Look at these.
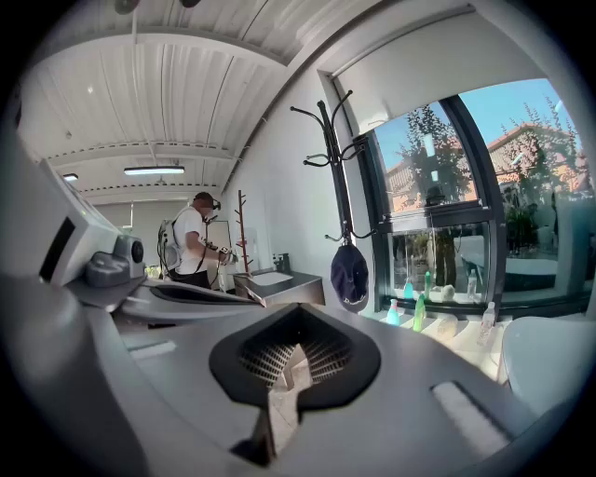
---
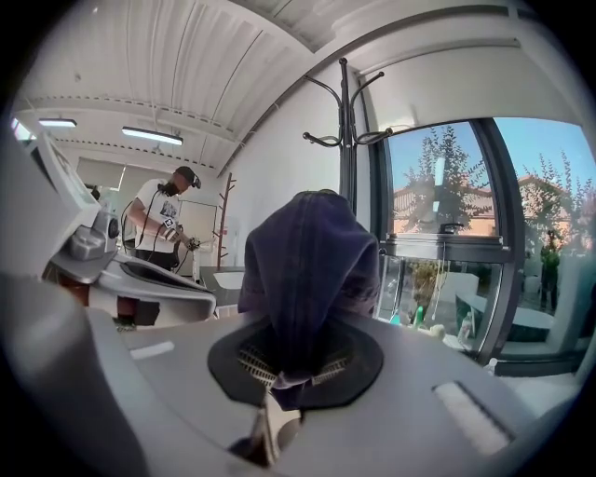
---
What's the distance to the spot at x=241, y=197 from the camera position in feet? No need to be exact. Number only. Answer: 6
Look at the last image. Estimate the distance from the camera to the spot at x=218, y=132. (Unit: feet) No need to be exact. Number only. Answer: 6
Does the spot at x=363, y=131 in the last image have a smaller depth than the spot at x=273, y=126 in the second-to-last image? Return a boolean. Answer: true
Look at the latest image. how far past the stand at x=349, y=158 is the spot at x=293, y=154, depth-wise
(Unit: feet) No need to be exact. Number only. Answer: 2
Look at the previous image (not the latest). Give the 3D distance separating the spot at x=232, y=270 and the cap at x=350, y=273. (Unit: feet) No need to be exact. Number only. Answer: 8
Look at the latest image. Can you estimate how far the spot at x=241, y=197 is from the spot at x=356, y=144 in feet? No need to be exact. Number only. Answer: 6
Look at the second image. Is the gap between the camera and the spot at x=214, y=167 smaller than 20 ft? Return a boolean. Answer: true
